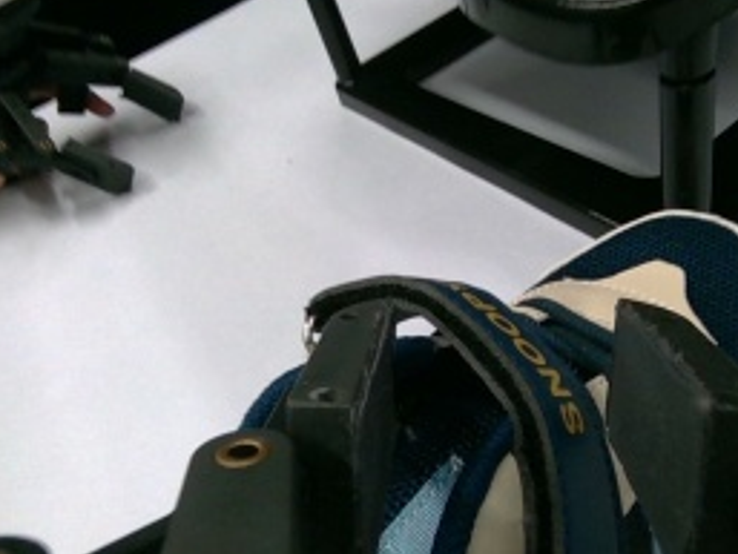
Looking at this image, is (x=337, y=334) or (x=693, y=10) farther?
(x=693, y=10)

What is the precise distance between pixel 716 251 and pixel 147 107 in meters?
0.408

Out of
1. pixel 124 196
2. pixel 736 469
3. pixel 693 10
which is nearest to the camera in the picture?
pixel 736 469

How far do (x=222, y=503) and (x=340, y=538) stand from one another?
0.72 inches

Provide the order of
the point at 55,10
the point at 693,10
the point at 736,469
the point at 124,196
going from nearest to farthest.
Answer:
the point at 736,469 → the point at 693,10 → the point at 124,196 → the point at 55,10

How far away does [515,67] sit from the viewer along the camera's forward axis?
35.7cm

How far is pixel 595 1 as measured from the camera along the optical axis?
6.37 inches

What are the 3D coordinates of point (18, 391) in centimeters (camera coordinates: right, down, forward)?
(-16.4, 5.5, 31.2)

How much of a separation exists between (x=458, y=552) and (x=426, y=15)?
0.413m

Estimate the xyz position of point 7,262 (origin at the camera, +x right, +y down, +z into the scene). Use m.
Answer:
(-0.219, -0.008, 0.407)

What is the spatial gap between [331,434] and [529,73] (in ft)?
1.056

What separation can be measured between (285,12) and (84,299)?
317 millimetres

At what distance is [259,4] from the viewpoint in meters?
0.584

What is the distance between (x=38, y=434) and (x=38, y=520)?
0.047m

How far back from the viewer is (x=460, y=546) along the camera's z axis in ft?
0.332

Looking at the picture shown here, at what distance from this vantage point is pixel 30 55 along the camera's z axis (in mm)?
421

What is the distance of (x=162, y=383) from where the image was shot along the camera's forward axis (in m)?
0.279

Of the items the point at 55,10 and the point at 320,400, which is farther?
the point at 55,10

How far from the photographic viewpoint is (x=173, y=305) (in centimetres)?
31.5

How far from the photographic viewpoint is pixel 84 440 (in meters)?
0.272

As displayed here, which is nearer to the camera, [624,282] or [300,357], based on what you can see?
[624,282]

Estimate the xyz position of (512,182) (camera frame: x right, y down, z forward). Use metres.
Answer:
(0.065, -0.042, 0.277)

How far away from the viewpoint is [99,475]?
0.836 ft
